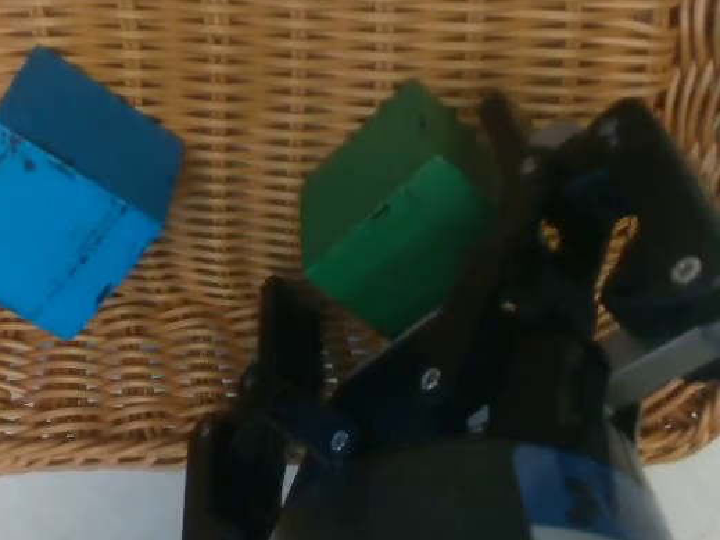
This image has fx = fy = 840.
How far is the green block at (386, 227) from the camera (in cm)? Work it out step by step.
Real span ≈ 6.2 cm
Edge pixels: (327, 295), (470, 131)
Apparent span = sqrt((470 - 327)^2 + (295 - 131)^2) = 218 px
Depth = focal length * real span / apparent span = 840 * 6.2 / 218 = 23.9 cm
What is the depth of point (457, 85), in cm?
25.1
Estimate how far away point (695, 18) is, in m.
0.238
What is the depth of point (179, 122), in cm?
25.7
